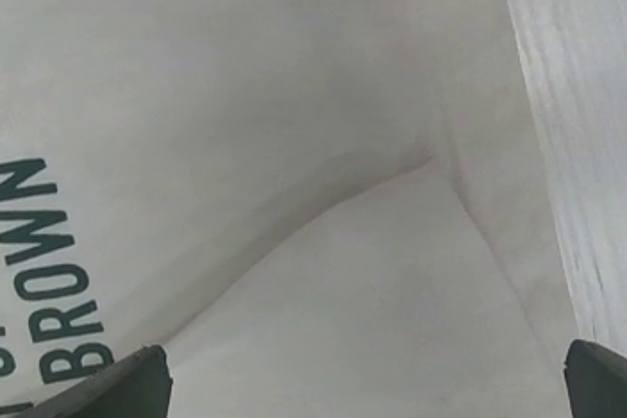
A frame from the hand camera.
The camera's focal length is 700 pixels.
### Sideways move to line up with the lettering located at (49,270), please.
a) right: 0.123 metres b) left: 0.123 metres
b

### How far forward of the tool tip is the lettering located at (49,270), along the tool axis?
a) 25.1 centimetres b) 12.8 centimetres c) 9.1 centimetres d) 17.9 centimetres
c

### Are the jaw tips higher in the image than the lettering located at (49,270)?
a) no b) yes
a

